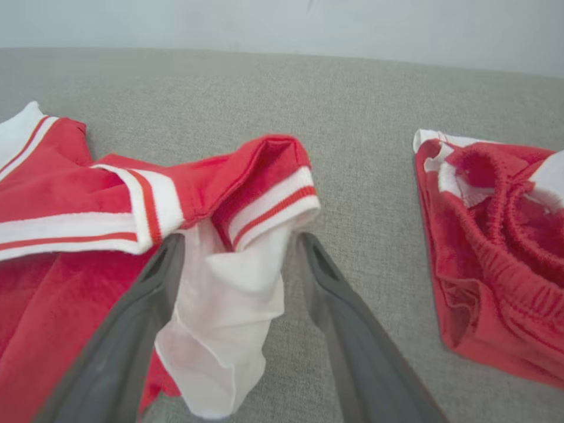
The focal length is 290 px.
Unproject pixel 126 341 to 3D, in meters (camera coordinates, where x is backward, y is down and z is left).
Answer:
(-0.062, 0.030, 0.035)

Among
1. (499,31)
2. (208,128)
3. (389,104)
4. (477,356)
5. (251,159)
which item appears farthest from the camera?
(499,31)

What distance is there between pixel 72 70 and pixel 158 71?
10.4 centimetres

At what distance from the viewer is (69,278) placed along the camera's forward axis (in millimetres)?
127

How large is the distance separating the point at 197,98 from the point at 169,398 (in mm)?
226

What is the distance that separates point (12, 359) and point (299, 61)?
319mm

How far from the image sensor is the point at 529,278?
0.119m

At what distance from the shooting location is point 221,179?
10.3 cm

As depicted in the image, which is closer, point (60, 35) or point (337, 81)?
point (337, 81)

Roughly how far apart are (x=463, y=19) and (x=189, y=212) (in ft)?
1.508

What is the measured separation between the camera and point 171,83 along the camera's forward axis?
0.267 m

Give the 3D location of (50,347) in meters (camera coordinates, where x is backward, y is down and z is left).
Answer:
(-0.114, 0.061, 0.102)

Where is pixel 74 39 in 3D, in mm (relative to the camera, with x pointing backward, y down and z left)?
(-490, -329, 392)

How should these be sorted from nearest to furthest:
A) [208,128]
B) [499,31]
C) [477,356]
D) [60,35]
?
[477,356] < [208,128] < [499,31] < [60,35]

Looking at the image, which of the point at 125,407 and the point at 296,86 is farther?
the point at 296,86

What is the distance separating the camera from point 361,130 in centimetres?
22.8

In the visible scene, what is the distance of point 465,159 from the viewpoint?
160 mm

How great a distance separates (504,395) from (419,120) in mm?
186

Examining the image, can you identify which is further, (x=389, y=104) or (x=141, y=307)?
(x=389, y=104)

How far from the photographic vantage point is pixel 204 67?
0.945 feet

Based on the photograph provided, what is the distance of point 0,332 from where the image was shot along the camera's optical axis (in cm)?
11.8

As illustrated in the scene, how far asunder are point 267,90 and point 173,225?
0.201 meters

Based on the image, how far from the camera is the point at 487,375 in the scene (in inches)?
5.58
